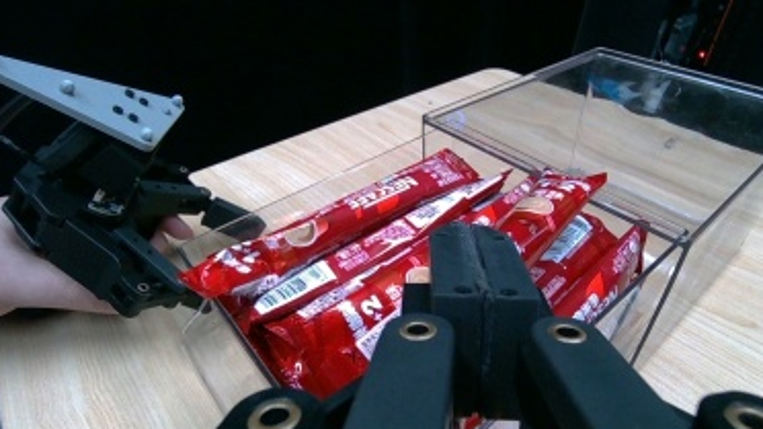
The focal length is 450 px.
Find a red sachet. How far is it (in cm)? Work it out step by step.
Location: (269, 255)
Endpoints: (322, 209), (338, 245)
Size in the image = sqrt((338 - 322)^2 + (245 - 209)^2) = 39 px
Actual size ≈ 1.7 cm
Distance from the camera = focal length * actual size / size in the image = 450 * 1.7 / 39 = 19.6 cm
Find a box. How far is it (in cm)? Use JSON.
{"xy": [688, 134], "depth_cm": 32.7}
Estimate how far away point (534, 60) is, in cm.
175.7
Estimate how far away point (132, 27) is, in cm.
85.8
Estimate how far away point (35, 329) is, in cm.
28.2
